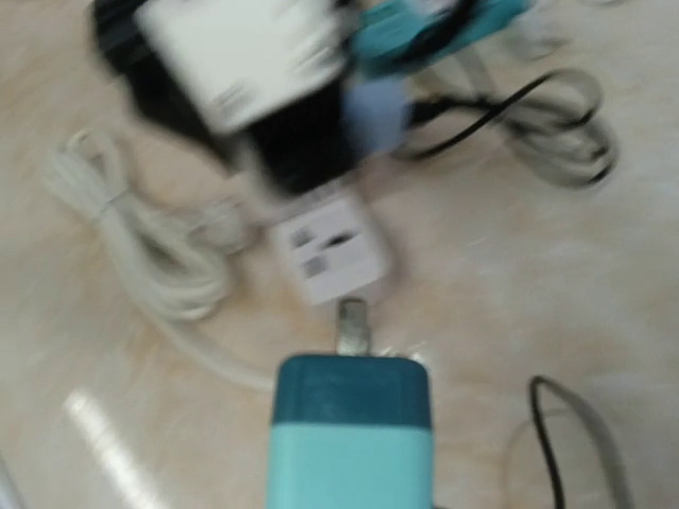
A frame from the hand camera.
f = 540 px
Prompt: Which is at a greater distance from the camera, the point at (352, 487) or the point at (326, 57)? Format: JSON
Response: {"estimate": "point at (326, 57)"}

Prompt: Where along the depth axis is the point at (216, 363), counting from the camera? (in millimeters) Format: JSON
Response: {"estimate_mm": 293}

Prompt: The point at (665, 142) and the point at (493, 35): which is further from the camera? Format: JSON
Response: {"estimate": "point at (493, 35)"}

